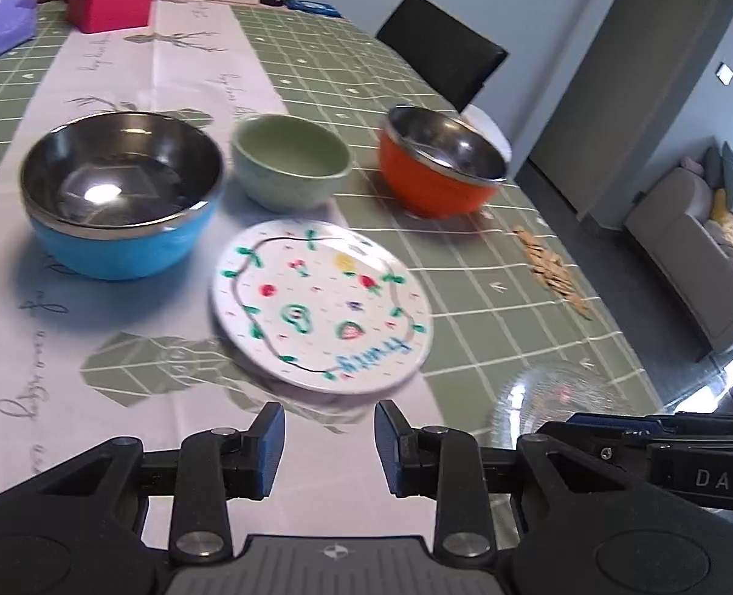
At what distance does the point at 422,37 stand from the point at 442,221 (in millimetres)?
586

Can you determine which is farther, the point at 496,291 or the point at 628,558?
the point at 496,291

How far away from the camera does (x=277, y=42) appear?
26.04 inches

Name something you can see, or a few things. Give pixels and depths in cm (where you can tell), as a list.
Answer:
- blue steel-lined bowl (121, 203): 24.7 cm
- clear glass plate (558, 394)
- green ceramic bowl (292, 160): 37.4 cm
- white fruit-pattern plate (322, 304): 29.5 cm
- orange steel-lined bowl (439, 160)

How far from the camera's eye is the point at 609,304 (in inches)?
77.06

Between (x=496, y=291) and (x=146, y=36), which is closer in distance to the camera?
(x=496, y=291)

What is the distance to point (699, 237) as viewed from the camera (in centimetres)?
195.8

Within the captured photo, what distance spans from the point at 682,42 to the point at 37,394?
9.028ft

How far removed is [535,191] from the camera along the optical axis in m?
2.48

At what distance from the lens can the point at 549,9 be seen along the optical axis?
1.15 meters

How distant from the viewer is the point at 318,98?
53.7cm

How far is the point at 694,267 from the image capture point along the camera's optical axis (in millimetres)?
1988

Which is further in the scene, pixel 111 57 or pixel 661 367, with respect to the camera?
pixel 661 367

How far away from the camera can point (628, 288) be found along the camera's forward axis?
2155 mm

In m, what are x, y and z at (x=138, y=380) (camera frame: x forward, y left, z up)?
(0.217, 0.121, -0.045)

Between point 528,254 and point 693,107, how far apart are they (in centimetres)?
232.8

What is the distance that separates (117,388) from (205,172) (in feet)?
0.46

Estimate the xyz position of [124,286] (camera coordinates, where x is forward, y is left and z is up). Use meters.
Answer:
(0.253, 0.150, 0.007)
